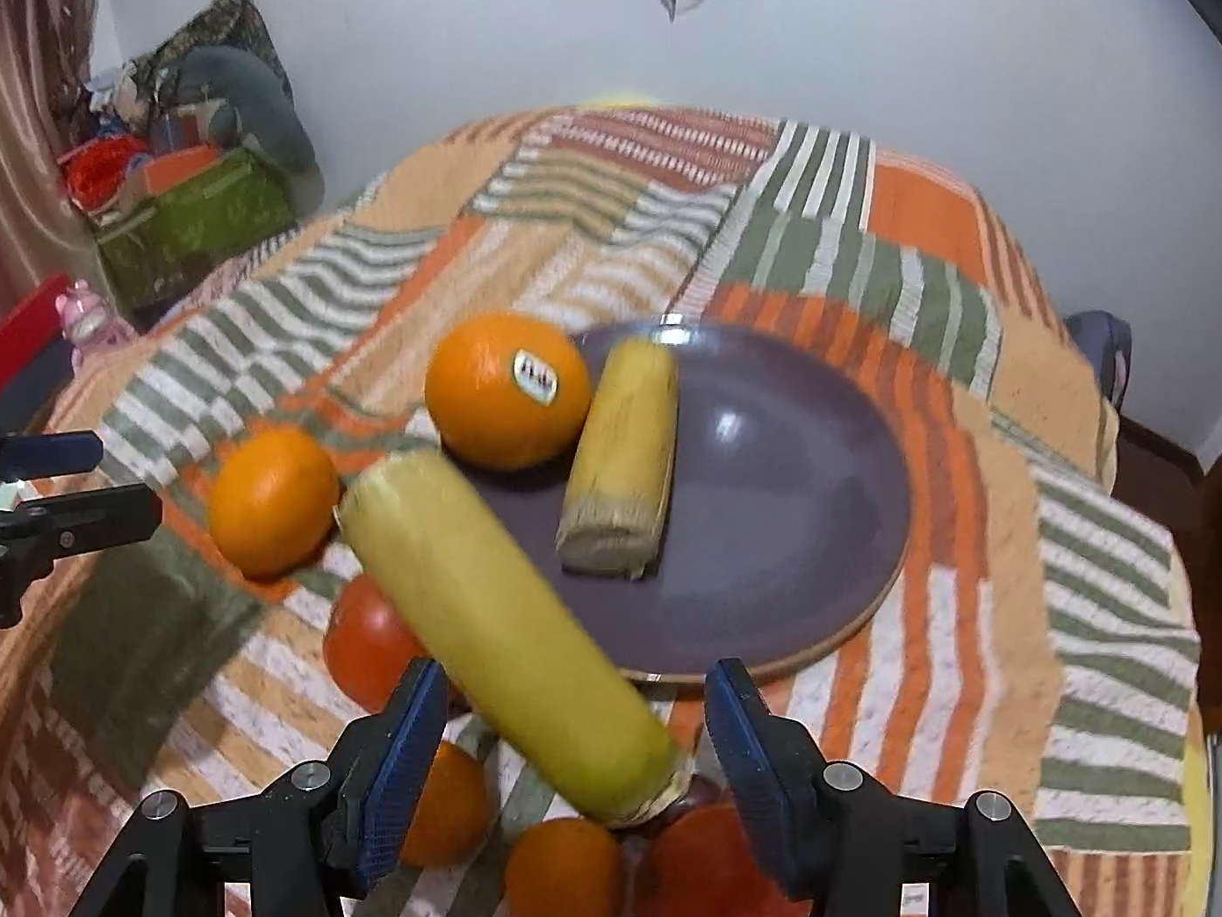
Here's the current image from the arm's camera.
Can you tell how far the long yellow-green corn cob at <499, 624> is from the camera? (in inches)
4.9in
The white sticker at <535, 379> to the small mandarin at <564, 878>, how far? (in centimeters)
16.1cm
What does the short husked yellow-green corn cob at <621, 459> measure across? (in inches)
1.4in
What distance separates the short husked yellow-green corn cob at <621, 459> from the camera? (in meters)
0.182m
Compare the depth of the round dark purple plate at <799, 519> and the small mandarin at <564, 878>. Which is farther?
the round dark purple plate
